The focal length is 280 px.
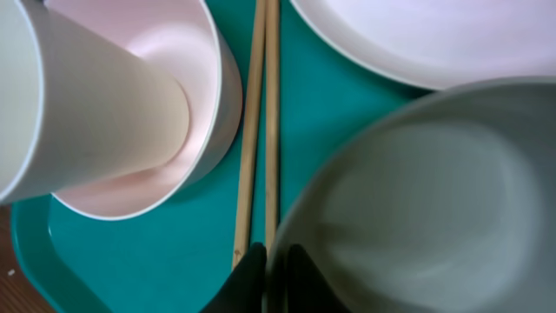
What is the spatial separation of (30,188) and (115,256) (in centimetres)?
11.0

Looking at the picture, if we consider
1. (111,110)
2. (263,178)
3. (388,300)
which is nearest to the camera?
(111,110)

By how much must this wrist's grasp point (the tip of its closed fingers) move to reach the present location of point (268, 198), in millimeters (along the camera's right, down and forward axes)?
(-4, -12, 56)

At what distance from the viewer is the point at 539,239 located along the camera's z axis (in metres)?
0.118

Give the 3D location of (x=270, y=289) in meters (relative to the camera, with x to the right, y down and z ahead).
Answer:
(-0.002, 0.042, 0.088)

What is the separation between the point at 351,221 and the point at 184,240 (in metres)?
0.101

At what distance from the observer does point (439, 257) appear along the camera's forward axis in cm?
13.1

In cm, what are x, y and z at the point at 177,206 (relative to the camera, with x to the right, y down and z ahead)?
(-6.0, 3.1, 17.3)

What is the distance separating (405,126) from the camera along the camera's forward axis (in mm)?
124

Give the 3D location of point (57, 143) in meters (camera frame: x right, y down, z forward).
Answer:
(-0.070, -0.004, 0.089)

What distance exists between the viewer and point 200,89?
16.6cm

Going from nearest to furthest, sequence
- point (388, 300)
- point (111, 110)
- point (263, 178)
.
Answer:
point (111, 110)
point (388, 300)
point (263, 178)

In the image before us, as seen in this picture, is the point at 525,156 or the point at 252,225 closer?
the point at 525,156

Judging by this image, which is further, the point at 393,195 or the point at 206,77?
the point at 206,77

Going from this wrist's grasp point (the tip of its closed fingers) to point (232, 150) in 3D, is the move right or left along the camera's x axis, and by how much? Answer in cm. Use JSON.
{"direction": "left", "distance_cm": 2.5}

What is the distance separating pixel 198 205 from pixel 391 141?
113mm

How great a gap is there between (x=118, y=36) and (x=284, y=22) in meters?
0.097

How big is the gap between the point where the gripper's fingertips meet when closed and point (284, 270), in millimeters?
5

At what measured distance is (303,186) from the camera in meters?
0.150

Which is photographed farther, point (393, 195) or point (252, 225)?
point (252, 225)

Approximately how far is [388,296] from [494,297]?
45 mm

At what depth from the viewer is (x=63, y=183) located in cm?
10.6

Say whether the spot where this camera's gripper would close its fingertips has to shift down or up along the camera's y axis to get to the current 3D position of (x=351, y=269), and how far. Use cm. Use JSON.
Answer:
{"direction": "down", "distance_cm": 1.9}

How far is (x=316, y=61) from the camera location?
14.8cm

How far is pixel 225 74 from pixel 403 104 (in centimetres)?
8.5

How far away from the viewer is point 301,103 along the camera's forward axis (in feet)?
0.494

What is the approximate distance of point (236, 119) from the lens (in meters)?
0.148
